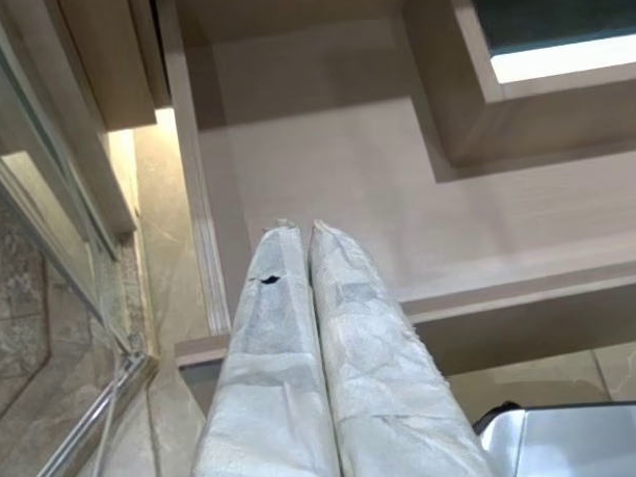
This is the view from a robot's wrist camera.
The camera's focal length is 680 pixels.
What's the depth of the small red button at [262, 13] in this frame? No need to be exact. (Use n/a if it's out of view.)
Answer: n/a
distance camera the point at [179, 176]
No need to be exact.
Answer: 97cm
please estimate depth for the drawer at [517, 208]
No need to be exact. (Use n/a if it's out of view.)
Answer: 70cm
